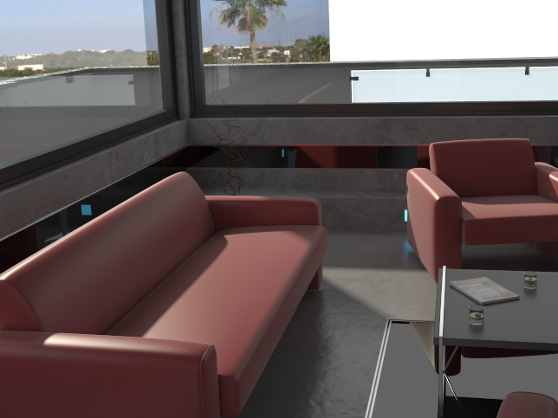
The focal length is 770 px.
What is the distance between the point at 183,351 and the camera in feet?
9.82

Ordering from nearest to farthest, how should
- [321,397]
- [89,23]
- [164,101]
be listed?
[321,397] → [89,23] → [164,101]

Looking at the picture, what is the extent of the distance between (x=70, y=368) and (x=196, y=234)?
204 cm

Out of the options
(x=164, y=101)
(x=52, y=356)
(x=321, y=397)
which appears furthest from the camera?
(x=164, y=101)

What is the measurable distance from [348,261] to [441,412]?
2458 mm

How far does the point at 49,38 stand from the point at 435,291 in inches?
124

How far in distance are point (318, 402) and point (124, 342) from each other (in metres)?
1.25

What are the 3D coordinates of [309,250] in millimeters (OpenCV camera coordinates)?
(188, 252, 4697)

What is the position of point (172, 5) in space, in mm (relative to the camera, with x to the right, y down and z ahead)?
(-997, -1911, 7147)

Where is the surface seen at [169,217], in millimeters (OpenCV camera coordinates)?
(-666, 51, 4707)

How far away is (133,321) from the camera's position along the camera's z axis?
3.78m

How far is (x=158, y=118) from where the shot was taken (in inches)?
274

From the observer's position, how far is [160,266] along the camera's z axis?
14.5 ft

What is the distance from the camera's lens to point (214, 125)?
735 centimetres

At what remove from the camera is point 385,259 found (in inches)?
239

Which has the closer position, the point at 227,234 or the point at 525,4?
the point at 227,234

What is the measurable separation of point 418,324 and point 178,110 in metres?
3.58

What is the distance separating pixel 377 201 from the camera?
6.78m

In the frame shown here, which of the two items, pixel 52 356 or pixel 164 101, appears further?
pixel 164 101

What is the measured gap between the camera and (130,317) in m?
3.85

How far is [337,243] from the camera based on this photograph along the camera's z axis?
6541 millimetres

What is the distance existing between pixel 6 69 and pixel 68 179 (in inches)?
33.8

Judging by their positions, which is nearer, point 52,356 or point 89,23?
point 52,356
